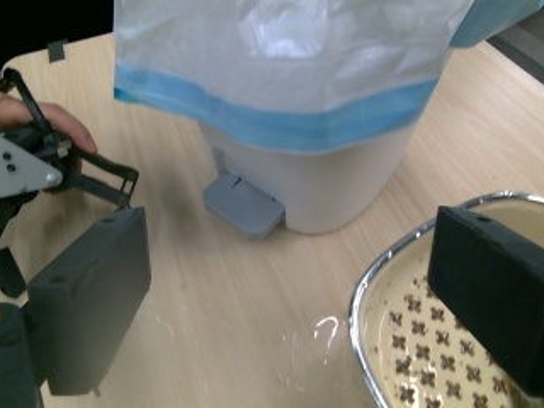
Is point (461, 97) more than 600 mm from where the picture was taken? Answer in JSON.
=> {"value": false}
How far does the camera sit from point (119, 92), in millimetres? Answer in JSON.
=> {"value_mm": 218}
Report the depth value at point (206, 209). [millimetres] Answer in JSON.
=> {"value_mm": 344}
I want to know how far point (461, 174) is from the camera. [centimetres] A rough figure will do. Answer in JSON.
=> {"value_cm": 37}
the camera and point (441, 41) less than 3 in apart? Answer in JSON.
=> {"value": false}
